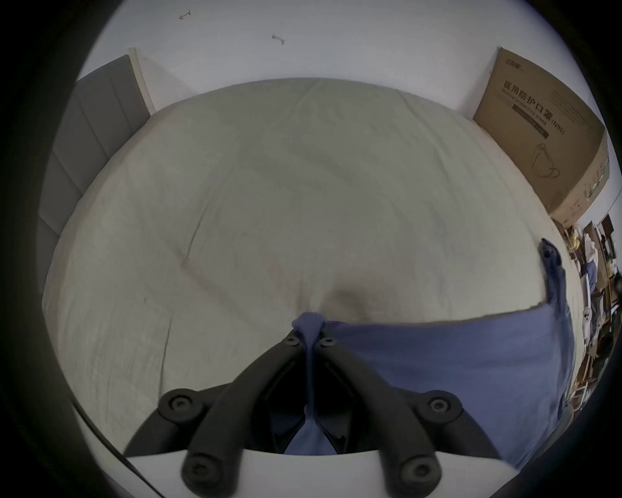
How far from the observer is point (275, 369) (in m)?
0.066

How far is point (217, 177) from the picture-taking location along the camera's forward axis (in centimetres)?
18.9

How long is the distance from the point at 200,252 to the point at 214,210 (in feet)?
0.153

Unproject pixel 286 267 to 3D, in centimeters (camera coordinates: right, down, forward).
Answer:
(-2.0, 1.4, 14.1)

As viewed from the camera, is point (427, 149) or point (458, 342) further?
point (427, 149)

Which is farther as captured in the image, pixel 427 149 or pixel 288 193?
pixel 427 149

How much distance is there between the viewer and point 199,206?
0.168 metres

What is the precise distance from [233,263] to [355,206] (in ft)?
0.404

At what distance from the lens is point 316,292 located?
0.133 meters

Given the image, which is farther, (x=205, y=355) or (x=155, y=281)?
(x=155, y=281)

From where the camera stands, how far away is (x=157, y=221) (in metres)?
0.160

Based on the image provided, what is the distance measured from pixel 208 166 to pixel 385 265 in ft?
0.783

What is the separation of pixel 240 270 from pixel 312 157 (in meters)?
0.155

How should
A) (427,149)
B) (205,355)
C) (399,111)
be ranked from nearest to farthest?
(205,355) < (427,149) < (399,111)

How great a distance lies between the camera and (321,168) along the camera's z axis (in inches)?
7.71

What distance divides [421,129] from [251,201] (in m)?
0.365

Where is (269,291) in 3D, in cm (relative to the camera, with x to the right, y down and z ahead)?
(-3.2, 3.1, 13.2)

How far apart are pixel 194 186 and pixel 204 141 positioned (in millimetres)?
120

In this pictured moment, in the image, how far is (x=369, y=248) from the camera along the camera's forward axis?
151mm

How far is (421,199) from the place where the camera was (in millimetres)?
181

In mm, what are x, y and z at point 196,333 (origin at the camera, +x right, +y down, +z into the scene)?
(-88, 64, 113)

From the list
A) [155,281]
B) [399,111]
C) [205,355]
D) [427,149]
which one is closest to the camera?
[205,355]

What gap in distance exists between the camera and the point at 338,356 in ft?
0.245
